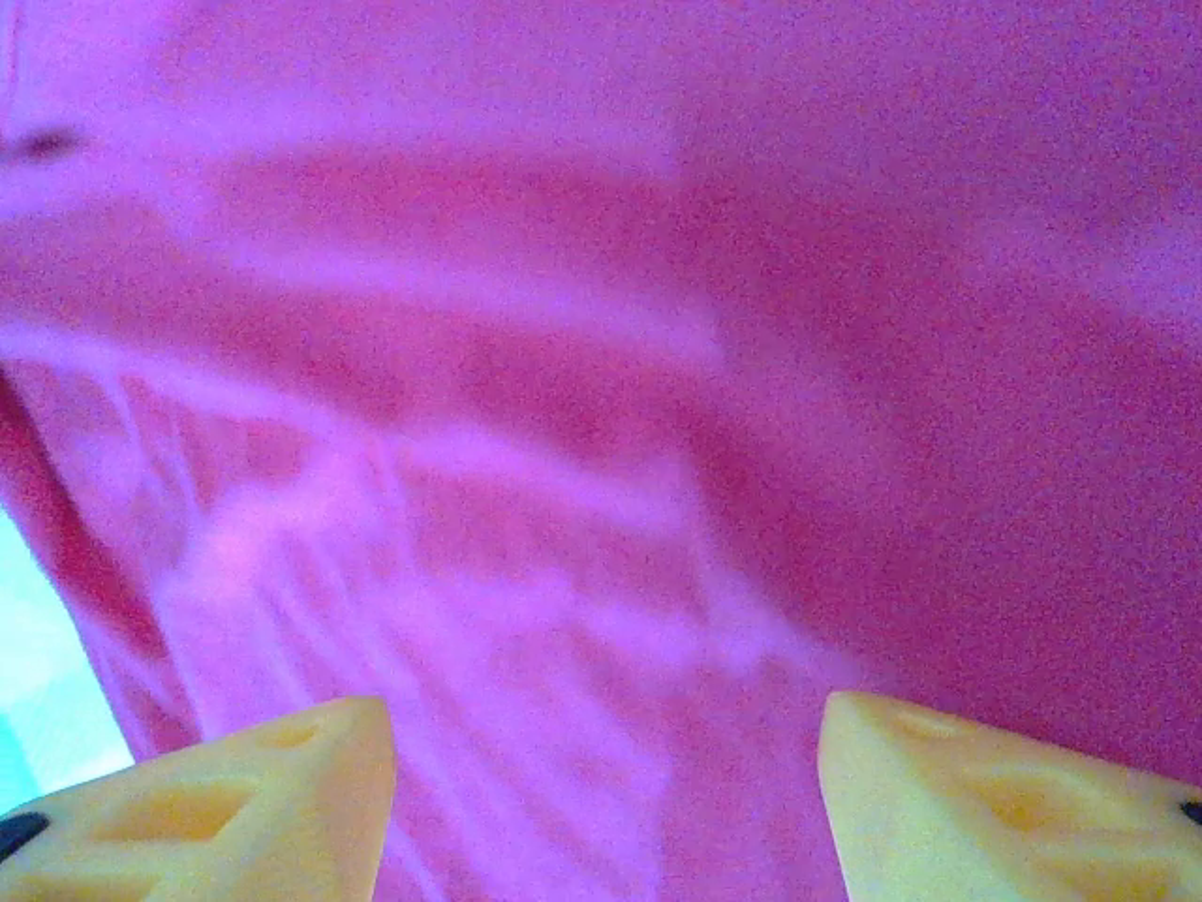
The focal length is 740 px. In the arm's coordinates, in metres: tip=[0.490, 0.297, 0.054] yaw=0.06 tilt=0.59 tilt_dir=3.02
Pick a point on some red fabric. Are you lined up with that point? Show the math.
Red fabric: pixel (603, 384)
Spot straight below the gripper: (721, 603)
Offset right in the picture ~ -0.021 m
Offset up in the picture ~ 0.034 m
Picture right, in the arm's axes = (cos(yaw), sin(yaw)) = (cos(0.06), sin(0.06)) = (0.998, 0.060)
Picture up, in the arm's axes = (-sin(yaw), cos(yaw)) = (-0.060, 0.998)
Move = offset right * picture right + offset up * picture up = -0.021 * (0.998, 0.060) + 0.034 * (-0.060, 0.998) = (-0.023, 0.033) m
Goal = tip + move = (0.490, 0.297) + (-0.023, 0.033) = (0.467, 0.330) m
Distance to move = sqrt((-0.023)**2 + 0.033**2) = 0.040 m
Lined up (within 0.02 m)? 0.040 >= 0.02, so no
